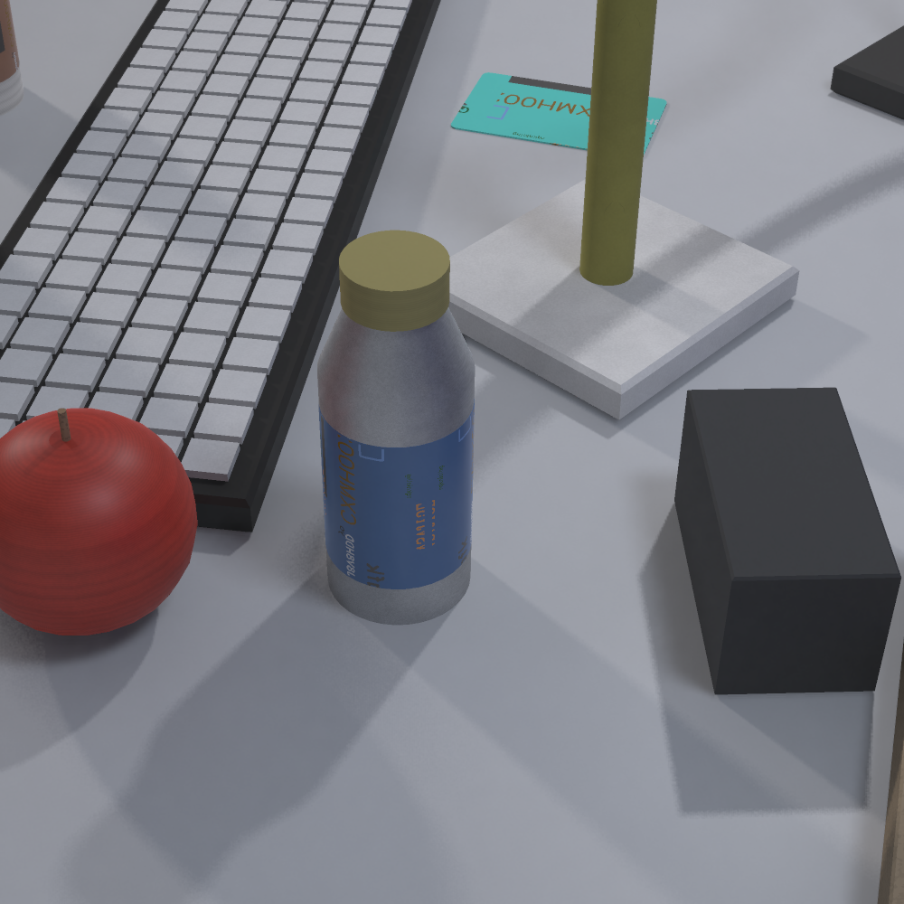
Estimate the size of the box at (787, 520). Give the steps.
True size: about 9.7 cm
Edge pixels: (784, 387), (791, 693)
Size in the image = sqrt((791 - 784)^2 + (693 - 387)^2) = 306 px
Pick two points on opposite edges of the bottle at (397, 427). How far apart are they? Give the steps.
True size: about 4.3 cm
Edge pixels: (320, 427), (473, 427)
Size in the image = 473 - 320 = 153 px
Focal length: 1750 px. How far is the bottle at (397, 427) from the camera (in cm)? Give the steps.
Distance = focal length * true size / size in the image = 1750 * 4.3 / 153 = 49.2 cm
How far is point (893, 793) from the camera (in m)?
0.464
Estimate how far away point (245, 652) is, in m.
0.521
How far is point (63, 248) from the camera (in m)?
0.664
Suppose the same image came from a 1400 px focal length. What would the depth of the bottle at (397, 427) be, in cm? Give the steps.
Distance = focal length * true size / size in the image = 1400 * 4.3 / 153 = 39.3 cm
